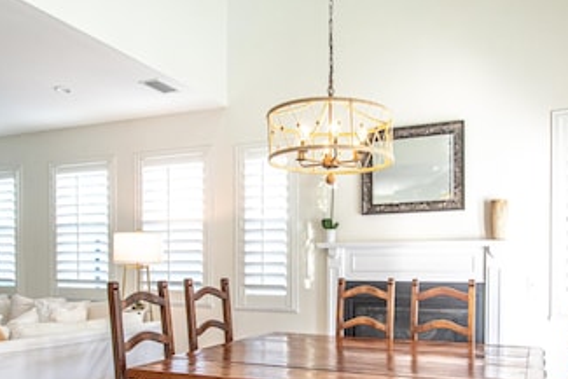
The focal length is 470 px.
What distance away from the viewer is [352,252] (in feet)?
13.3

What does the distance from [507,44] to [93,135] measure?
14.7 ft

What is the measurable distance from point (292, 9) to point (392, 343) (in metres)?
3.39

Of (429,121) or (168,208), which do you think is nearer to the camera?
(429,121)

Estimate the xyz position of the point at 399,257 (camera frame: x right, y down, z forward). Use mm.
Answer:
(976, 575, 3806)

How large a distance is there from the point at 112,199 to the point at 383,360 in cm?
424

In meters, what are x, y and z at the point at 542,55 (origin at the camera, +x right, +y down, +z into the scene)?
(2.00, -1.02, 3.54)

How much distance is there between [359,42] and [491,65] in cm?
120

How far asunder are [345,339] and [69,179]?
4.41 meters

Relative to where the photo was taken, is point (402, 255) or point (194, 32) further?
point (194, 32)

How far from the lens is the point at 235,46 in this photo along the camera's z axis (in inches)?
197

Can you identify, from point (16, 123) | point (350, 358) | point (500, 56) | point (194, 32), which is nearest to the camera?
point (350, 358)

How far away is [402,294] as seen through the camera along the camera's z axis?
12.4ft

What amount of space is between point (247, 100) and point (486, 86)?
226 cm

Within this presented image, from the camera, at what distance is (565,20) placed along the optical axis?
11.4 feet

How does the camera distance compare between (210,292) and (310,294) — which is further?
(310,294)

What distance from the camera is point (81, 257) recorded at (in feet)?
19.0

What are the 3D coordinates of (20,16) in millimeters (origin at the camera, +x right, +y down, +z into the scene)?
(-1583, -1030, 3419)

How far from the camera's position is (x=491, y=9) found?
3801 mm

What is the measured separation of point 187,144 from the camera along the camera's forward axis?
524 cm

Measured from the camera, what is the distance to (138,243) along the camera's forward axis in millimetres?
4755

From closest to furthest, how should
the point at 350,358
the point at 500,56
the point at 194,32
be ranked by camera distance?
the point at 350,358 < the point at 500,56 < the point at 194,32

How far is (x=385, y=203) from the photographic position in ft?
13.2
